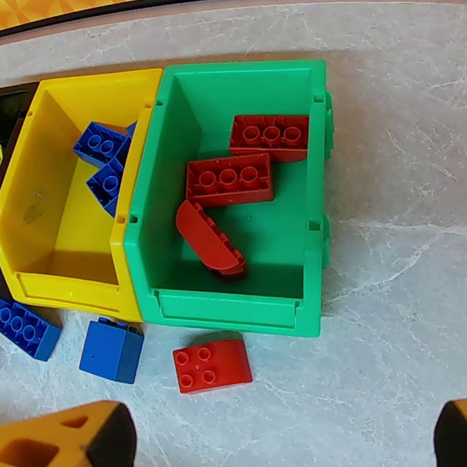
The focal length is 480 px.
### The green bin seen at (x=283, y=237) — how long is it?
around 18 centimeters

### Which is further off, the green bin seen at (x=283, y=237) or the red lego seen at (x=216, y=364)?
I'd go with the green bin.

